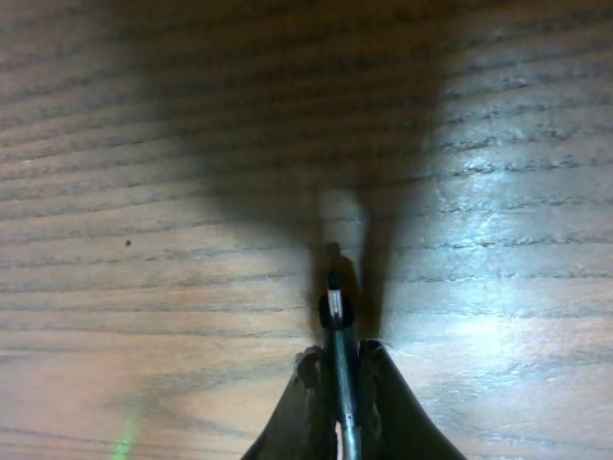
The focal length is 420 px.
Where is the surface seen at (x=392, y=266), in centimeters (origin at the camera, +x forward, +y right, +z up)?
(7.8, 1.6, -0.7)

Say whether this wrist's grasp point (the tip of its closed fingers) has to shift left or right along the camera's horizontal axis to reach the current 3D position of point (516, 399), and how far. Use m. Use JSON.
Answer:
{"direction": "right", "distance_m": 0.050}

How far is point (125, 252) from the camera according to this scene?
3.42 inches

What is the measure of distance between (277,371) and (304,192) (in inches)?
2.50

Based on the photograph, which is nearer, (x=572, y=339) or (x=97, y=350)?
(x=572, y=339)

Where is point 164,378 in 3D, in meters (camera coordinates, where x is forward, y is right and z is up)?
(0.127, -0.043, -0.045)

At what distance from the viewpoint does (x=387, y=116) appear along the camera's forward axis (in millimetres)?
57

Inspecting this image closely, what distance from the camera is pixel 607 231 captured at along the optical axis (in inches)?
2.55

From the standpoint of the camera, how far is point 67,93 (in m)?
0.063

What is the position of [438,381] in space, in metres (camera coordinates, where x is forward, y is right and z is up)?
(0.106, 0.034, -0.039)

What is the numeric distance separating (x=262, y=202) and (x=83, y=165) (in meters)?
0.031

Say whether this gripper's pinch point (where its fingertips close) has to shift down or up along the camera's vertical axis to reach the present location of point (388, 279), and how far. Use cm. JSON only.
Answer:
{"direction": "up", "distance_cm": 2.5}

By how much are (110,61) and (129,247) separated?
3.9 cm

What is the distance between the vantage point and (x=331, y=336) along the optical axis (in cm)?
8.7

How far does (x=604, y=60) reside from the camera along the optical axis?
0.156ft

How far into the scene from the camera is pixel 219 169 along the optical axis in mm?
68

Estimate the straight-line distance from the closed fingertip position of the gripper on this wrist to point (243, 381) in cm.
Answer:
3.6

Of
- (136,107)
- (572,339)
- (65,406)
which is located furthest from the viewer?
(65,406)

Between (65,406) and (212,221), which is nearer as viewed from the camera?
(212,221)

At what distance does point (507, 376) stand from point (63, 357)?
4.88 inches

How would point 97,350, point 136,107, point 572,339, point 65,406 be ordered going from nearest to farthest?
point 136,107 → point 572,339 → point 97,350 → point 65,406

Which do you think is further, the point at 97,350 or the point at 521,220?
the point at 97,350

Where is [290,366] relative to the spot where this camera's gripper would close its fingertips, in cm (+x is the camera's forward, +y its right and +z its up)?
(1.6, -1.0, -0.2)

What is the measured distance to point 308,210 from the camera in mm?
72

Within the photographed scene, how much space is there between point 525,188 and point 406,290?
31 mm

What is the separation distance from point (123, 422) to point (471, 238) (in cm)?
14.9

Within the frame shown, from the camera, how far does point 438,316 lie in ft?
0.285
